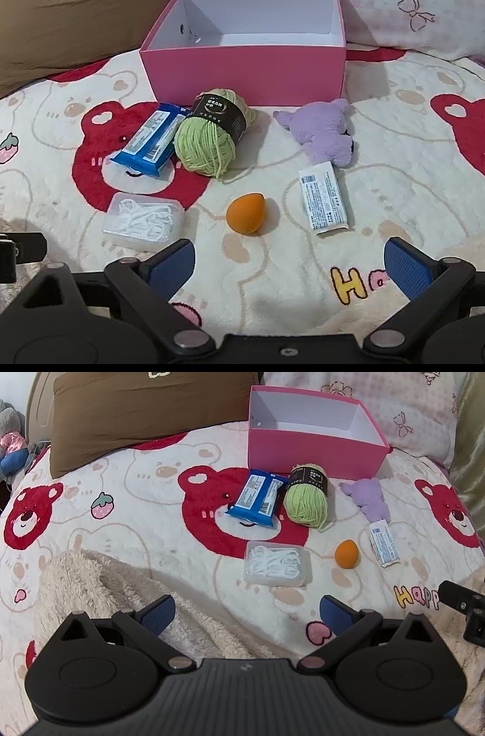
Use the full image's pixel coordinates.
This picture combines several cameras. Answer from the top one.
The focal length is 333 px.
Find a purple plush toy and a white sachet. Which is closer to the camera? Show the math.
Purple plush toy: at (321, 131), depth ~ 42.3 cm
White sachet: at (324, 199), depth ~ 36.6 cm
Comparison: 36.6 < 42.3
Answer: white sachet
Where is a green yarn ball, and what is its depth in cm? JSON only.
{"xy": [210, 137], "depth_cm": 38.0}
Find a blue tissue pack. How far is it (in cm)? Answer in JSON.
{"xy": [151, 140], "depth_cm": 43.0}
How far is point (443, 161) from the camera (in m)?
0.418
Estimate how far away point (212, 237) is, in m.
0.363
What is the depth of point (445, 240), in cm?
34.5
